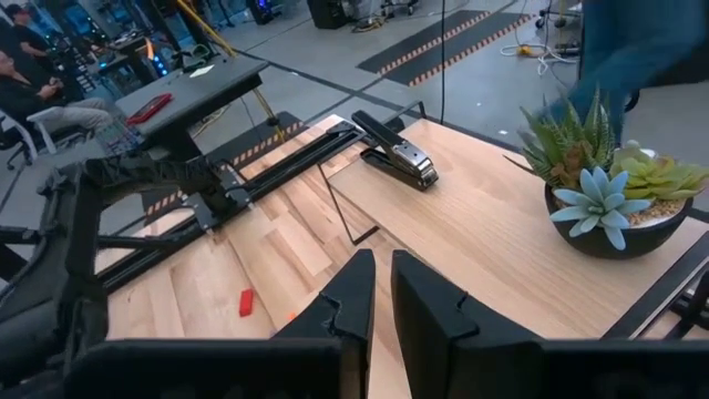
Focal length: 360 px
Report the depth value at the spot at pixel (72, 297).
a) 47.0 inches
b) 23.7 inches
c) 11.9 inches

c) 11.9 inches

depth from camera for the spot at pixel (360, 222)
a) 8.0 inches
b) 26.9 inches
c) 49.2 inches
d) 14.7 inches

b) 26.9 inches

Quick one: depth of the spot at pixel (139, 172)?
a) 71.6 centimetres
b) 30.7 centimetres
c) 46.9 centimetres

c) 46.9 centimetres

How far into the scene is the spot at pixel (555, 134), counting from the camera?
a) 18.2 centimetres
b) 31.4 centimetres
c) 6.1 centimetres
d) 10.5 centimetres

b) 31.4 centimetres

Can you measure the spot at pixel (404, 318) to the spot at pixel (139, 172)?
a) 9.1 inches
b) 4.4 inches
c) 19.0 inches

c) 19.0 inches

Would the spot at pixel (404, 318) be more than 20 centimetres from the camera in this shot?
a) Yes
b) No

b) No

